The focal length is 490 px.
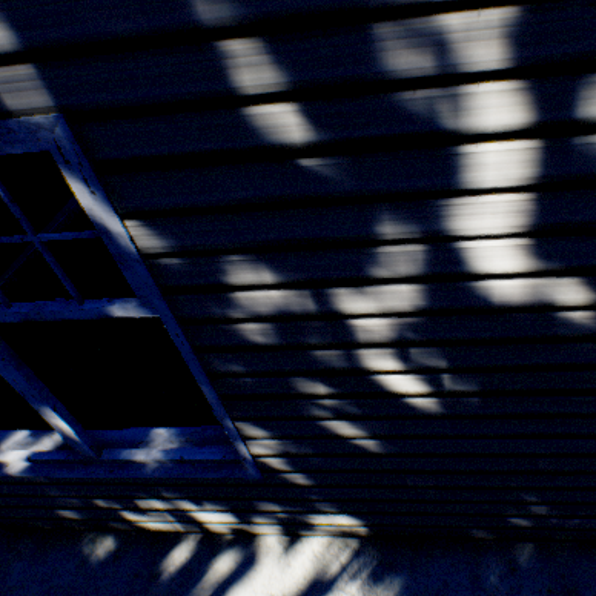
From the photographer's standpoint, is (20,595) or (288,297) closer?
(288,297)

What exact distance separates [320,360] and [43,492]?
7.53 feet

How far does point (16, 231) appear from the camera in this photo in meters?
2.06

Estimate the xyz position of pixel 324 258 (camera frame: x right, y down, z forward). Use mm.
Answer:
(98, -135, 1619)

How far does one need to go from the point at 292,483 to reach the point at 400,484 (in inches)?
23.1

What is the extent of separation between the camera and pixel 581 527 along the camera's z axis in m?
2.70

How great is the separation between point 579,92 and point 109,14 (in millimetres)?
1152

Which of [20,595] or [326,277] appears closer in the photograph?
[326,277]

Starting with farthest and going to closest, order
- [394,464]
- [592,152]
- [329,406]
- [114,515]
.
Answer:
[114,515]
[394,464]
[329,406]
[592,152]

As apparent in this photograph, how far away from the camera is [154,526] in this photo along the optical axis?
354 cm

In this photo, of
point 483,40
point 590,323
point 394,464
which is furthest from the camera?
point 394,464

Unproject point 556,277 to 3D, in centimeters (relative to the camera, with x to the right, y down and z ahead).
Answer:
(84, -7, 149)

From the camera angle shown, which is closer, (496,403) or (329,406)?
(496,403)

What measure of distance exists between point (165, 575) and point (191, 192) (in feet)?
9.22

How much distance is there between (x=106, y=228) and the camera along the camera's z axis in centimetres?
169

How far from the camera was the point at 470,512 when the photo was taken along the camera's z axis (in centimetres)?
276

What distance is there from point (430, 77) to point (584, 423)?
1670 mm

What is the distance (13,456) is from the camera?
3197 millimetres

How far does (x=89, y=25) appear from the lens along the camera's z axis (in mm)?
1224

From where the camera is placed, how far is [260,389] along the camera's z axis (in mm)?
2220

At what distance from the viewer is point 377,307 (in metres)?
1.74

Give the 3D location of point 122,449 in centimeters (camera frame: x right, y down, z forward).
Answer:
(-99, 86, 314)

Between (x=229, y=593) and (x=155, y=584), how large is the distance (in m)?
0.49
